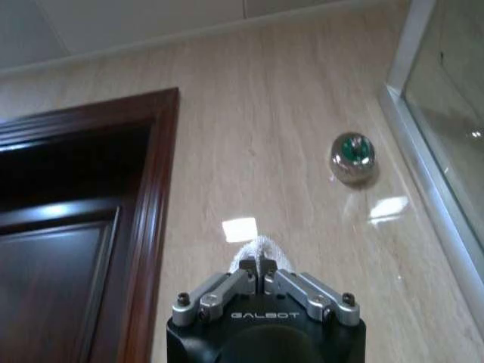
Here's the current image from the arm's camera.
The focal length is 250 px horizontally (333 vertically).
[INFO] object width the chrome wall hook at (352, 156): 87 millimeters.
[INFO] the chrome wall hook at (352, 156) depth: 498 millimeters.
